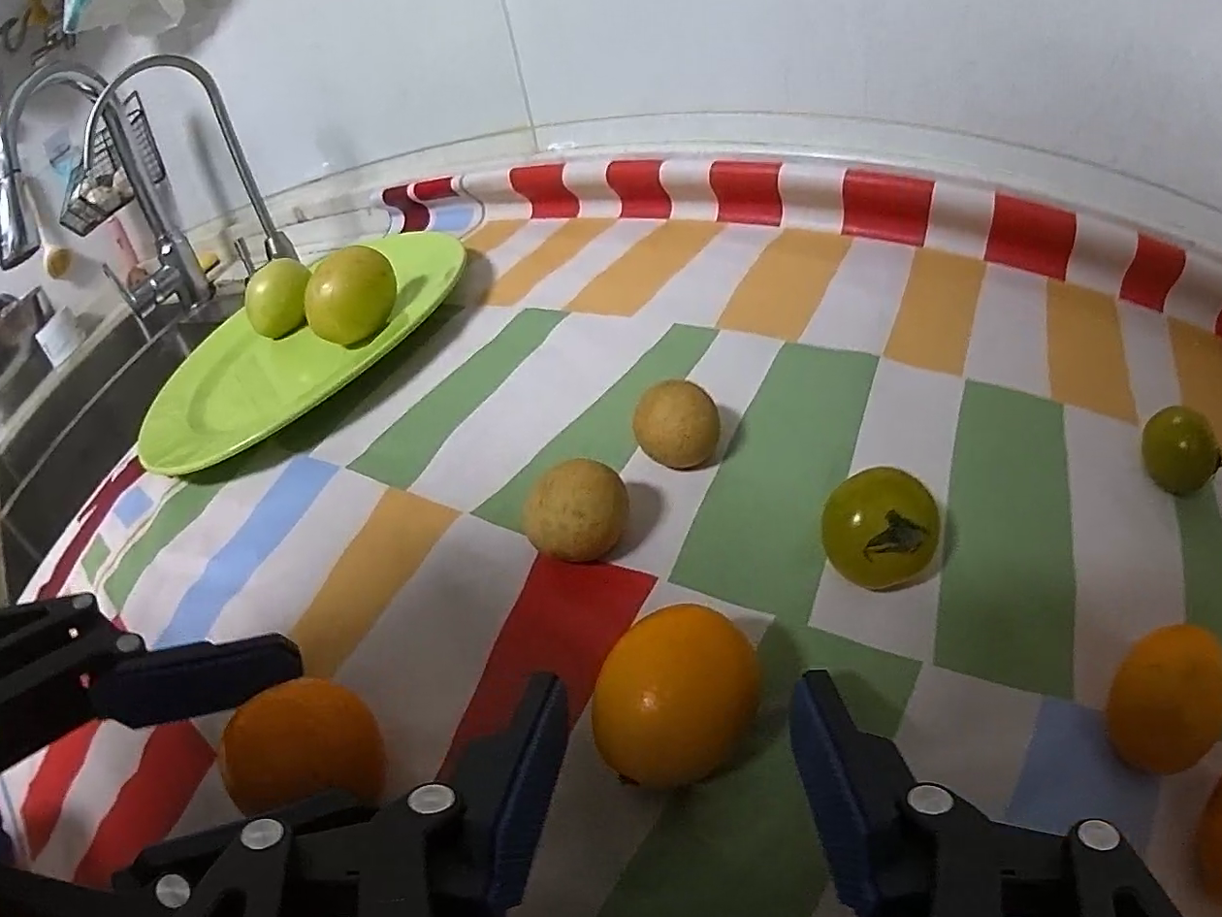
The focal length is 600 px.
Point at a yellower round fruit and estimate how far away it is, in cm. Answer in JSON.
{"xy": [678, 686], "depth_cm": 10.6}
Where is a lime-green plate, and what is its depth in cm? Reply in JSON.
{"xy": [241, 383], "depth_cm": 27.2}
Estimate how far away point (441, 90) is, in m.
0.316
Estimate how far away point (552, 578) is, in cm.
16.0
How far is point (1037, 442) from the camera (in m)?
0.170
